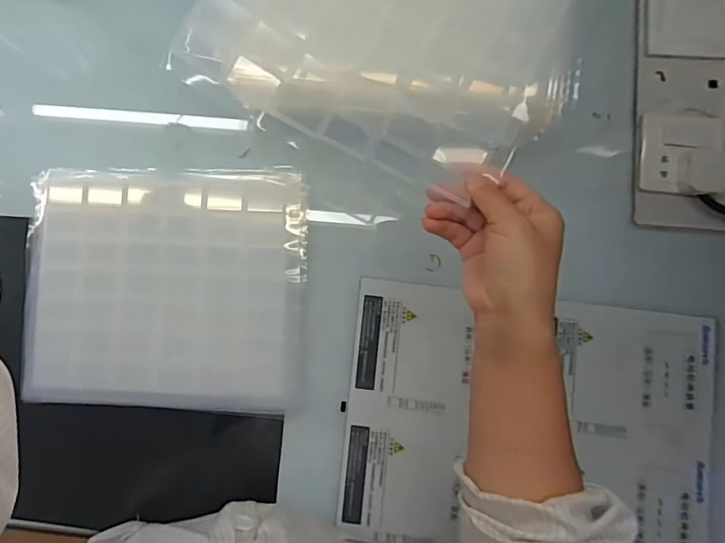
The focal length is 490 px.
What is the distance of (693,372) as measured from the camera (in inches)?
22.10

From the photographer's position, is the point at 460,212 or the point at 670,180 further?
the point at 670,180

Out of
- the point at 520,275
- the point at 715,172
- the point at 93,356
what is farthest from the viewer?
the point at 715,172

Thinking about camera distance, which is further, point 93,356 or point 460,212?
point 93,356

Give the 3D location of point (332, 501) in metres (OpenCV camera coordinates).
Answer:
(-0.036, 0.237, 0.531)

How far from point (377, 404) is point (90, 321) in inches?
12.22

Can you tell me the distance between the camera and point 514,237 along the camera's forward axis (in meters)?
0.345

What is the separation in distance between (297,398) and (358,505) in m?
0.126

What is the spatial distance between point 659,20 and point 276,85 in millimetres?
476

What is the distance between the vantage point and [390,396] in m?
0.534

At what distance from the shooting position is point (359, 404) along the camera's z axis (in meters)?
0.529

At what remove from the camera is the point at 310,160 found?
0.708m

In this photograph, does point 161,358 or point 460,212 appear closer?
point 460,212

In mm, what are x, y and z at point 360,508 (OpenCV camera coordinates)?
(-7, 241, 532)

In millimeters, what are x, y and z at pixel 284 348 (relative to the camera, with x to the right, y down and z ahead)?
(-82, 77, 500)

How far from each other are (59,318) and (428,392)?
39.0cm

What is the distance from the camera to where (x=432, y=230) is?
0.383 metres

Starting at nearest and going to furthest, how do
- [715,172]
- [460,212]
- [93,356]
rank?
[460,212], [93,356], [715,172]

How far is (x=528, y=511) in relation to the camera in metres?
0.340

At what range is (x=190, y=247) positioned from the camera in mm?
482

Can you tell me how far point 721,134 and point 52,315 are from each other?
2.494 feet

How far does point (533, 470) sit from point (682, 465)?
292mm

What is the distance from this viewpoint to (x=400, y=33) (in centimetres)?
38.9
